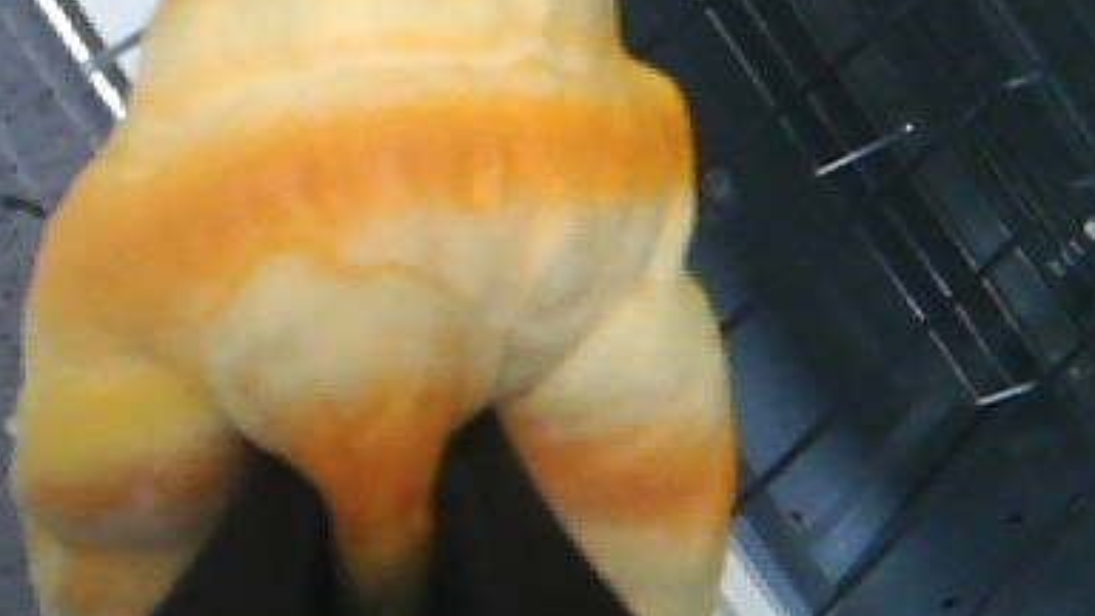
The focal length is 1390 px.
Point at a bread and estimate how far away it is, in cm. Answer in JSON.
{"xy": [386, 203], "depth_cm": 11.3}
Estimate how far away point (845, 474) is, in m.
0.29
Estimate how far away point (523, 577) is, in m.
0.09
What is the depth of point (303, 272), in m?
0.11
